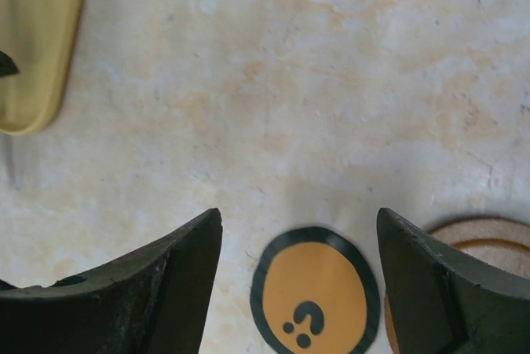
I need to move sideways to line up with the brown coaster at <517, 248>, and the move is 11.3 centimetres right.
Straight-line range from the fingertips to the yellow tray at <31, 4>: 27.3 centimetres.
